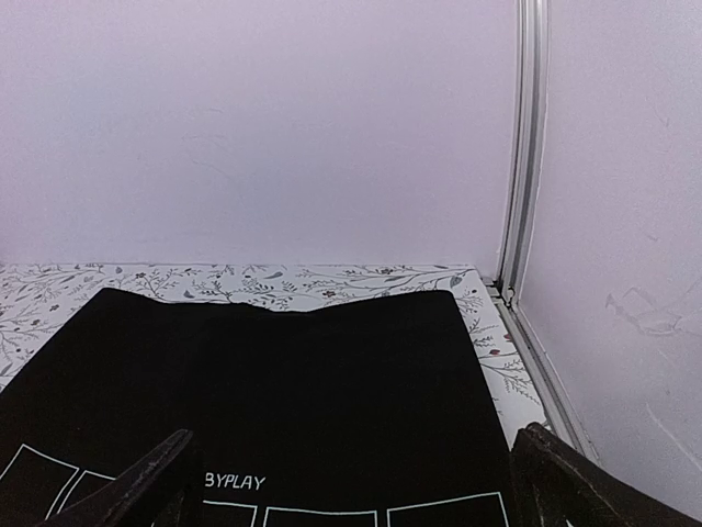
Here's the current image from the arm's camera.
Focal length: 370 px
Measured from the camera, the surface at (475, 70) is 0.404 m away.
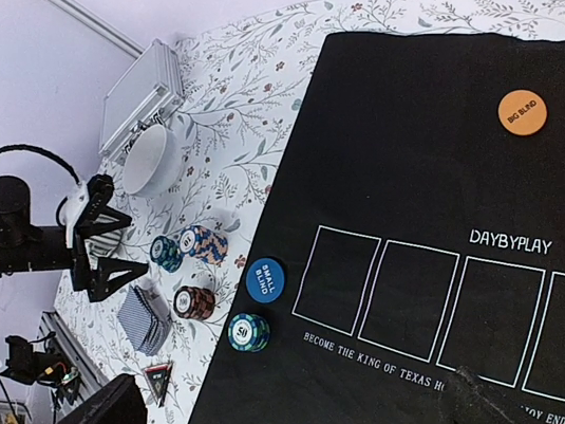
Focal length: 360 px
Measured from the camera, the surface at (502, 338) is 0.235 m away.
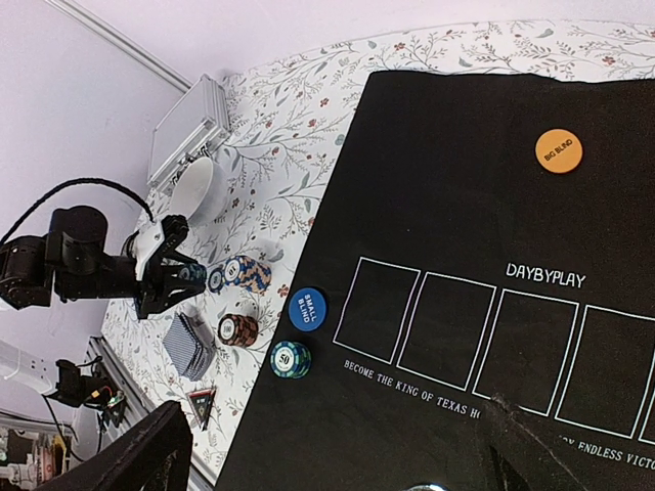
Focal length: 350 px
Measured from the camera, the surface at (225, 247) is 0.524 m away.
